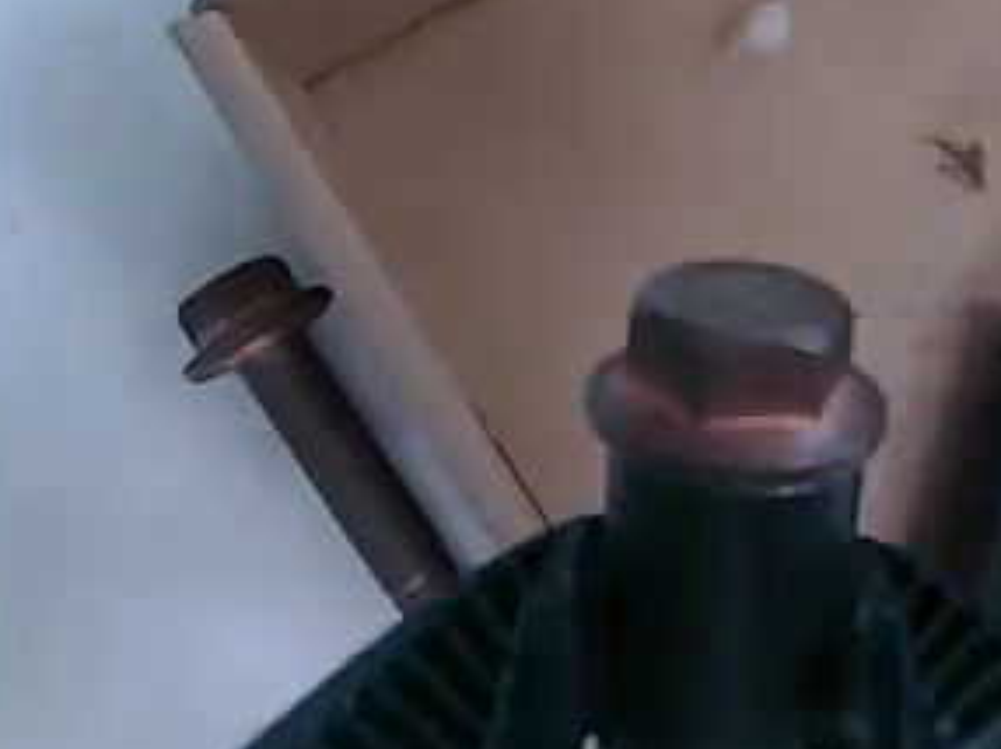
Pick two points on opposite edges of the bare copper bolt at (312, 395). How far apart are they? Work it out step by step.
Physical span ≈ 4.8 cm
Opposite edges: (210, 281), (444, 542)
Span in the image = sqrt((444 - 210)^2 + (542 - 281)^2) = 351 px
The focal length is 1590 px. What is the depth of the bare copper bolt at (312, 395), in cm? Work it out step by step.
Distance = focal length * physical span / span in the image = 1590 * 4.8 / 351 = 21.7 cm
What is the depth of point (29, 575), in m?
0.220
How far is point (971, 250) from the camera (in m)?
0.242
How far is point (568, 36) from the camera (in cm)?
23.9
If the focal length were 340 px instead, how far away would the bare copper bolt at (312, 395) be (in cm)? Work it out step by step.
Distance = focal length * physical span / span in the image = 340 * 4.8 / 351 = 4.6 cm
